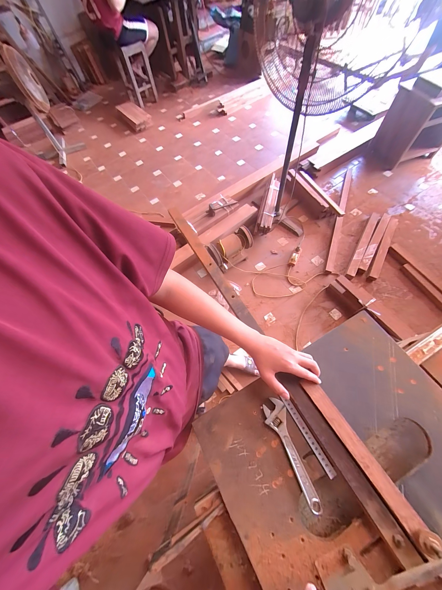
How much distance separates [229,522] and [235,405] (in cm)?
22.3

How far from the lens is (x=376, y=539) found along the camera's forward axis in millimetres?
359

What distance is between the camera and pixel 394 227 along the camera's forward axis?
1.726m

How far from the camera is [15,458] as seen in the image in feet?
0.441

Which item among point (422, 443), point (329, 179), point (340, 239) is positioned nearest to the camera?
point (422, 443)

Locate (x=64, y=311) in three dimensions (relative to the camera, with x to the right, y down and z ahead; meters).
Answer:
(-0.128, 0.014, 0.168)

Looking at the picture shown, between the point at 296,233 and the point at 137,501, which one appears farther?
the point at 296,233

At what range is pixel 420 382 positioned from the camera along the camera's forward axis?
1.491 ft

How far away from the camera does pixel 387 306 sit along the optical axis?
4.625 feet

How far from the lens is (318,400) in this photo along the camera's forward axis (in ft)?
1.398

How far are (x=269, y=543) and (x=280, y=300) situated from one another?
4.001 ft

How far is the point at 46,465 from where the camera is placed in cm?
15.4

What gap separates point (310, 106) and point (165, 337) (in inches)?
62.61

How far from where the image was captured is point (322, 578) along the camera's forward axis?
0.340 m

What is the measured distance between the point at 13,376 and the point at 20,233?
0.100 metres

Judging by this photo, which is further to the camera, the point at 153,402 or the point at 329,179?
the point at 329,179

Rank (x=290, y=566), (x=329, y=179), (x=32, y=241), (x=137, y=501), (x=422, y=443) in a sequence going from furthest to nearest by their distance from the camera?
(x=329, y=179)
(x=137, y=501)
(x=422, y=443)
(x=290, y=566)
(x=32, y=241)

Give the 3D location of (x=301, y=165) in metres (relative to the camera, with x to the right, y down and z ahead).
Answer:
(0.812, -1.308, 2.077)

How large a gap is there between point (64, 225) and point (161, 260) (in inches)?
5.84

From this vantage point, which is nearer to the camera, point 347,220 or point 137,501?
point 137,501

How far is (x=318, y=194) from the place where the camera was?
1.751 metres

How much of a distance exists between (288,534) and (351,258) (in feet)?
5.366

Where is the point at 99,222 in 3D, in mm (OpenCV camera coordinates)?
(-119, -71, 201)
